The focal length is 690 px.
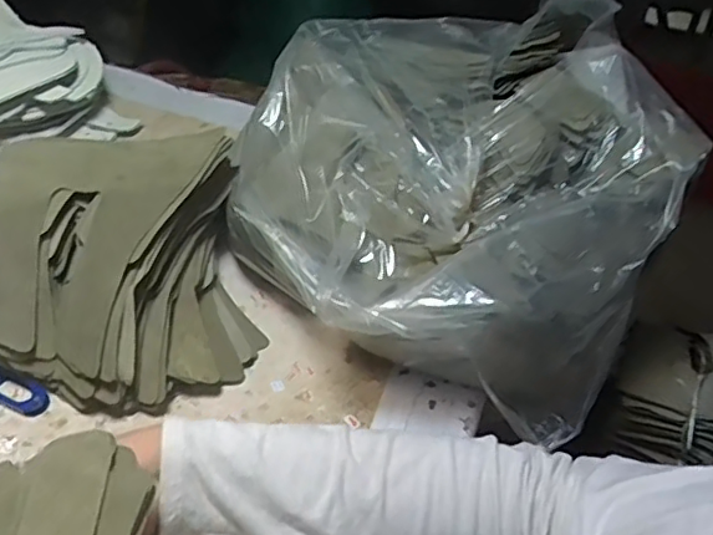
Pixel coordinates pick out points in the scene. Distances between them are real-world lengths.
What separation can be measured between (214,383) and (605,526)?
250 mm

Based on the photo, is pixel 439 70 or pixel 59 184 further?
pixel 439 70

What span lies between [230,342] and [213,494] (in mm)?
142

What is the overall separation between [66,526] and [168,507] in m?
0.066

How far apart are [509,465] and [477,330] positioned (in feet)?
0.252

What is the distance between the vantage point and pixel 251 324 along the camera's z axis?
50.6 centimetres

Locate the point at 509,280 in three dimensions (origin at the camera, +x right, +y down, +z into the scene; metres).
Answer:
(0.095, 0.008, 0.431)

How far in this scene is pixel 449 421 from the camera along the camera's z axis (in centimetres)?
46.8

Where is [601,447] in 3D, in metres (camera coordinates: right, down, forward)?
(0.210, 0.154, 0.600)

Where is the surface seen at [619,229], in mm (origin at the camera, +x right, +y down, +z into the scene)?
(165, -24, 441)

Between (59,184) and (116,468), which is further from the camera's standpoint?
(59,184)

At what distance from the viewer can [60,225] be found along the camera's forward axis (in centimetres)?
44.8

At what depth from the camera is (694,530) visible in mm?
283

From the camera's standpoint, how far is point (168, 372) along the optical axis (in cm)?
44.7

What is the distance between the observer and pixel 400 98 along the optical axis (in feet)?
1.616

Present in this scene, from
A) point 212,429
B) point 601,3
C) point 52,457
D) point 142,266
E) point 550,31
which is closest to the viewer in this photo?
point 52,457

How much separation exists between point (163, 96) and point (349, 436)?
1.507ft

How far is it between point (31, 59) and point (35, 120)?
56 mm

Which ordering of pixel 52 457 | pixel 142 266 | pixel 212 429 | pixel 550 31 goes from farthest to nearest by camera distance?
1. pixel 550 31
2. pixel 142 266
3. pixel 212 429
4. pixel 52 457

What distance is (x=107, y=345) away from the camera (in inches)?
16.65

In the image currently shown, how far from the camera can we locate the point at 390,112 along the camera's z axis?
487 mm

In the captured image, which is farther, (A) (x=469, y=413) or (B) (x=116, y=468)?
(A) (x=469, y=413)

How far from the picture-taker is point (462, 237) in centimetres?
44.7
